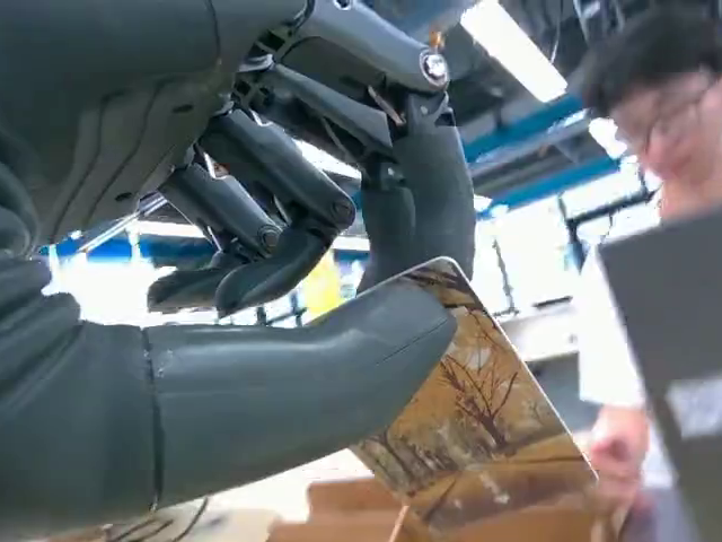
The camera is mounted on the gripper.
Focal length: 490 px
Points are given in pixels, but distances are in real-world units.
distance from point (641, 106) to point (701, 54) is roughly 10cm
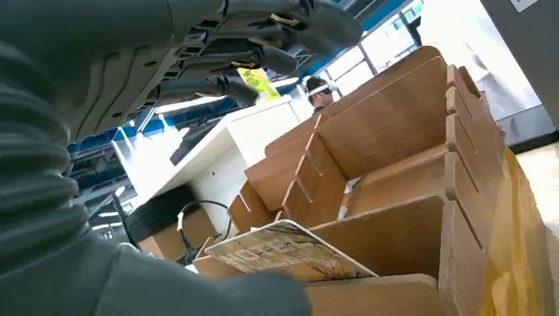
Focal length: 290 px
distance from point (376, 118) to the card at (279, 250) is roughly 13cm
